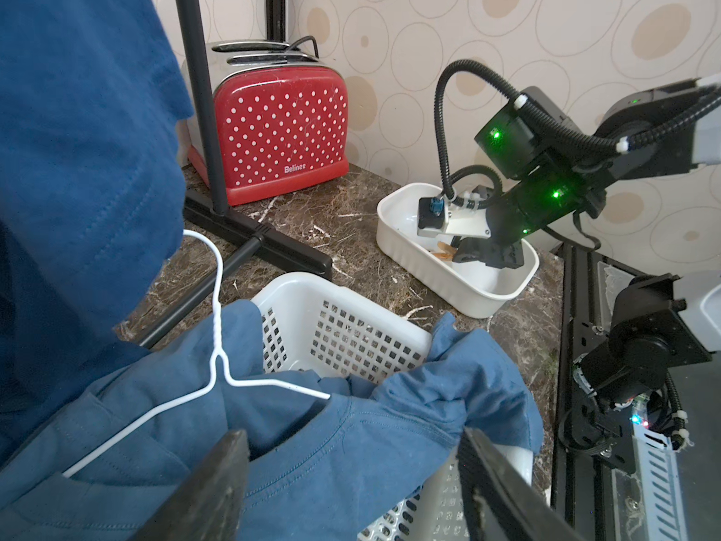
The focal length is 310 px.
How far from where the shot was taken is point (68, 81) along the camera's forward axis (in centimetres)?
8.2

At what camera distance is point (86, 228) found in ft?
0.304

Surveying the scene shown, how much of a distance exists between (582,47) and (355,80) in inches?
16.02

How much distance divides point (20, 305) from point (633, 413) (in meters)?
0.609

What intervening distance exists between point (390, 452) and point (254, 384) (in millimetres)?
119

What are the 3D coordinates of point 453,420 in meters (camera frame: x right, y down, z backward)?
(0.082, 0.125, -0.275)

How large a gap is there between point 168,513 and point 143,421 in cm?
16.9

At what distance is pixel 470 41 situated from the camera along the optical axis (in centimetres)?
54.6

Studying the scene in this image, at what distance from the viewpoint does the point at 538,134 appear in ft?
0.866

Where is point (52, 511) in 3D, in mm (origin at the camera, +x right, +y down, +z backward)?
(-163, 119, -157)

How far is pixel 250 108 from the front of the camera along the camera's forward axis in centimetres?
44.8

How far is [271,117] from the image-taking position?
474 mm

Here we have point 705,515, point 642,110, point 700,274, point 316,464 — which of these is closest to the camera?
point 316,464

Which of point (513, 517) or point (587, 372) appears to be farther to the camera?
point (587, 372)

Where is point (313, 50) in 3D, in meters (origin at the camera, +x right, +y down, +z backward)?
(-0.095, -0.414, -0.618)

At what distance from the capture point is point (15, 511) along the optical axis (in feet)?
0.501

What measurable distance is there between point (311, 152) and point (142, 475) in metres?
0.494

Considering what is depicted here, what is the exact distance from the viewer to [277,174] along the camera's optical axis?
0.540 meters

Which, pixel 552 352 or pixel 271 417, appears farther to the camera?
pixel 552 352

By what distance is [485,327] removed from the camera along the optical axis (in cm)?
46.0

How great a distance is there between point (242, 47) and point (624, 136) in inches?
21.01

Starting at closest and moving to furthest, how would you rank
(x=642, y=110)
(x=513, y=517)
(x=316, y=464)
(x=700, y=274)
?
1. (x=513, y=517)
2. (x=316, y=464)
3. (x=642, y=110)
4. (x=700, y=274)

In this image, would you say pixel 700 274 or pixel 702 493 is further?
pixel 702 493
